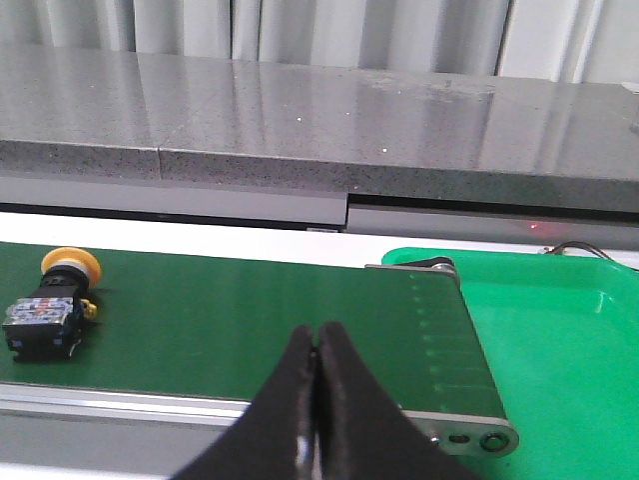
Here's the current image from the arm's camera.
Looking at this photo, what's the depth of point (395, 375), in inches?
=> 11.9
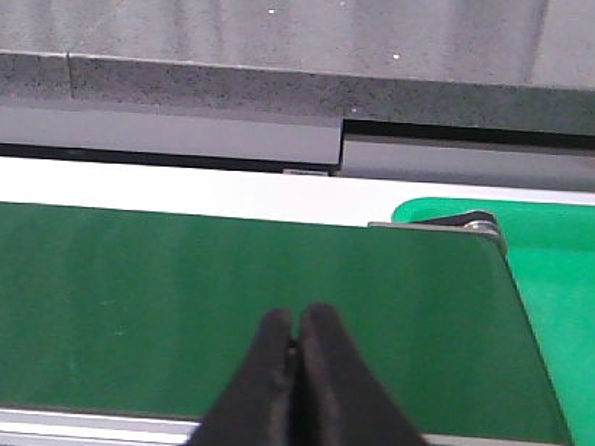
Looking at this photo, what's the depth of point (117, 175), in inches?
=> 23.1
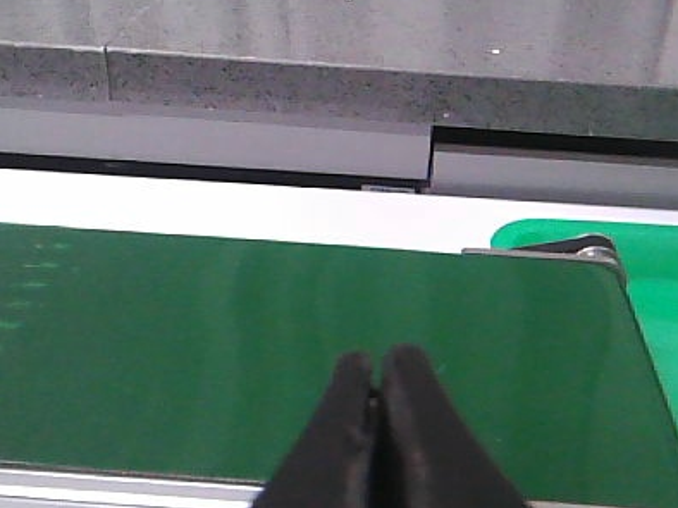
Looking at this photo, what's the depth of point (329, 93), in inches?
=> 22.1
